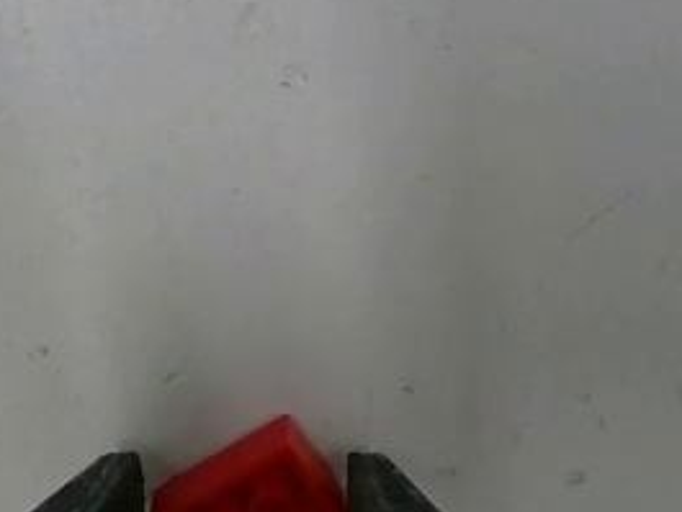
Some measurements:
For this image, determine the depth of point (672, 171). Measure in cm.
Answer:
Around 13.9 cm
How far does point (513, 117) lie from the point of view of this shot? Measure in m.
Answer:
Around 0.135 m
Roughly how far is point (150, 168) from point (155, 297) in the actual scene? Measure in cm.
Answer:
Around 1.8 cm
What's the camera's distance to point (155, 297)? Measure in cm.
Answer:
Around 14.0 cm
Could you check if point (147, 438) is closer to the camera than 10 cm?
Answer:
No
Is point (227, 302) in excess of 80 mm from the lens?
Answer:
Yes
